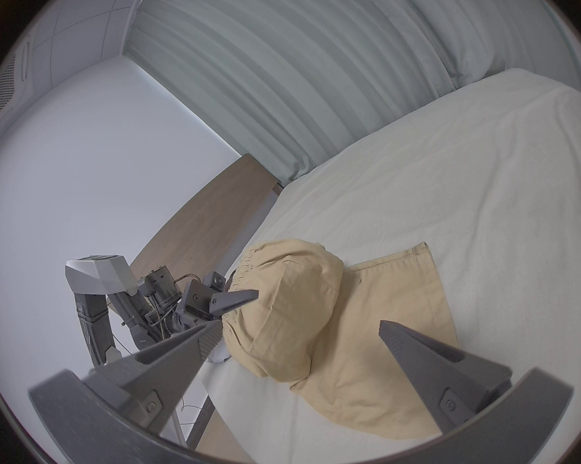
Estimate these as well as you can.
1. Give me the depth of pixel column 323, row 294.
23.4 centimeters
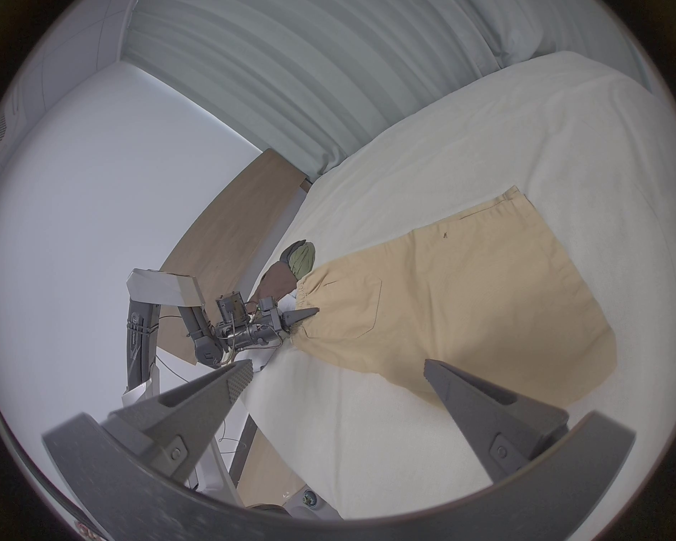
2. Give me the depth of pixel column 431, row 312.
21.6 centimeters
